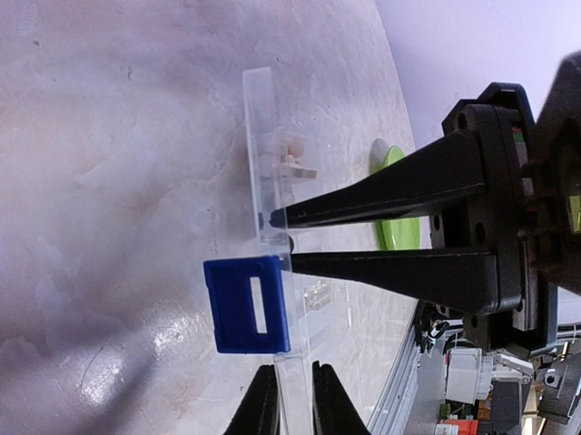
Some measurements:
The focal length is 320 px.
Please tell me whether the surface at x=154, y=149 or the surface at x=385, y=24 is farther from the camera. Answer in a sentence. My answer is the surface at x=385, y=24.
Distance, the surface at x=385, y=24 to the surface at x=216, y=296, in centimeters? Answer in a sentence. The distance is about 69 centimeters.
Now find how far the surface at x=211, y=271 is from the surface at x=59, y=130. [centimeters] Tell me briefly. About 6 centimeters, straight-line.
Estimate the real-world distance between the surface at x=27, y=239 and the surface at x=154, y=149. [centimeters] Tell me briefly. Somewhere around 6 centimeters.
